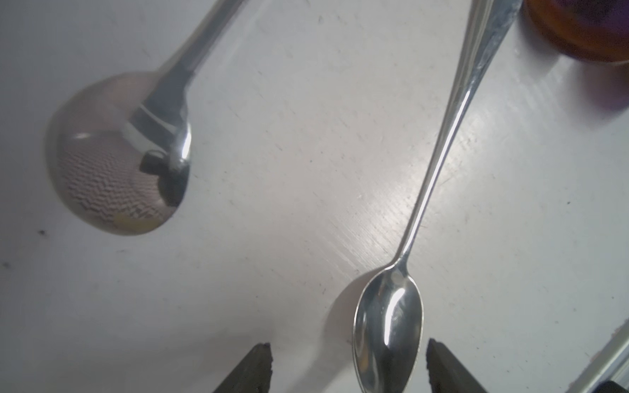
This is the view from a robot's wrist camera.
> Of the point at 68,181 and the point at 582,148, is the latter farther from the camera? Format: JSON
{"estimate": true}
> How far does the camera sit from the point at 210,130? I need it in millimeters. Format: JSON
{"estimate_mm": 91}
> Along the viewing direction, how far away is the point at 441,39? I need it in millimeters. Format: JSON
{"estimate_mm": 95}
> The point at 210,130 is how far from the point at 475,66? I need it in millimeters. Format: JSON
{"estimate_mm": 109}
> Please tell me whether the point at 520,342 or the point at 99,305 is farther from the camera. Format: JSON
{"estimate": "point at 520,342"}
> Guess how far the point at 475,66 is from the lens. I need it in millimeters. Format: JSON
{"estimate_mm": 98}
